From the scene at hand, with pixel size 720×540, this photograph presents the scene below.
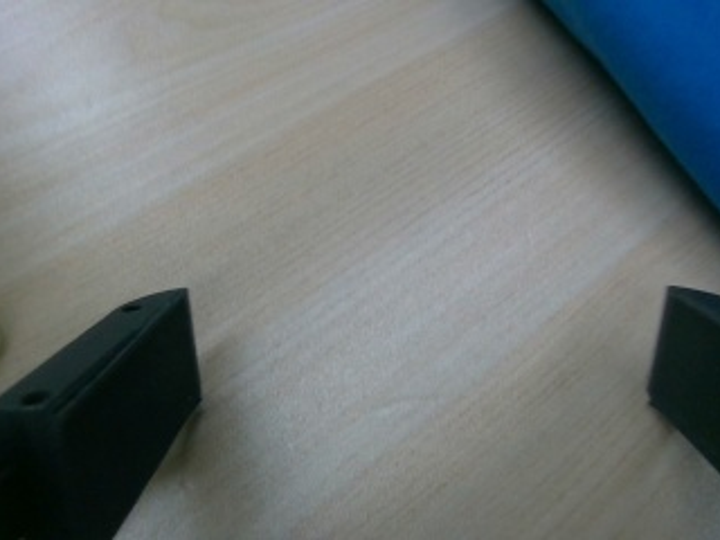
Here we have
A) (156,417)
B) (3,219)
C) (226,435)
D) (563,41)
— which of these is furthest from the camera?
(563,41)

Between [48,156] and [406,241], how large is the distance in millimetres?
97

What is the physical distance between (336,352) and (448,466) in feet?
0.104

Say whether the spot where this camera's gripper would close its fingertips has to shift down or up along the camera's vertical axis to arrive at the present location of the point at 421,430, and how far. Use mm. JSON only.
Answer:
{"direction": "down", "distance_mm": 24}

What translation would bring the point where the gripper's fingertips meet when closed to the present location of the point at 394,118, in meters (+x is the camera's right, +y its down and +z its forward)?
(-0.005, -0.049, 0.020)

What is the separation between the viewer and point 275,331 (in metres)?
0.105

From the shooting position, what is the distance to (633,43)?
0.114 metres

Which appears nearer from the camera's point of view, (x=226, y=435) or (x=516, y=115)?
(x=226, y=435)

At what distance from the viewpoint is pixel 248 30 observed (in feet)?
0.503

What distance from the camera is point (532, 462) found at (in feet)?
0.297

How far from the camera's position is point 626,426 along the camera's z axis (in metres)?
0.093

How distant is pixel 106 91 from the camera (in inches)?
5.62

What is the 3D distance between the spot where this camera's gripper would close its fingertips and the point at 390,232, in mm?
18

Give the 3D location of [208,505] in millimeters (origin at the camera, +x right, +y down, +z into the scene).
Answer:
(-28, 43, 90)

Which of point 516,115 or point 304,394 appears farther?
point 516,115

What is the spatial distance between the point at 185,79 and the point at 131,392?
0.348 ft

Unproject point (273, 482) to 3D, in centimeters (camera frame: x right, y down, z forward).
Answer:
(-1.6, 4.0, 9.1)

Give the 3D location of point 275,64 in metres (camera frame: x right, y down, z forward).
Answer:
(-0.025, -0.061, 0.145)

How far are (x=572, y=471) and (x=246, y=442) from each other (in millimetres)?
62

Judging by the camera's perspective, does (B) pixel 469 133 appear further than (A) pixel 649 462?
Yes

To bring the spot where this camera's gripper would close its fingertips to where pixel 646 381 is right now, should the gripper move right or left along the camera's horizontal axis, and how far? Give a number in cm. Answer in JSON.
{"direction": "right", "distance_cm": 4.3}

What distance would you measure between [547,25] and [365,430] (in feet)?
0.437

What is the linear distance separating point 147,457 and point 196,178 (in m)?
0.075

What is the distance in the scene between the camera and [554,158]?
0.124m

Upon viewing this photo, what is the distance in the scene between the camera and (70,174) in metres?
0.129

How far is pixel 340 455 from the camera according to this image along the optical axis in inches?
3.66

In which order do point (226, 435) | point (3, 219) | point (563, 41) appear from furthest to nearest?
point (563, 41) → point (3, 219) → point (226, 435)
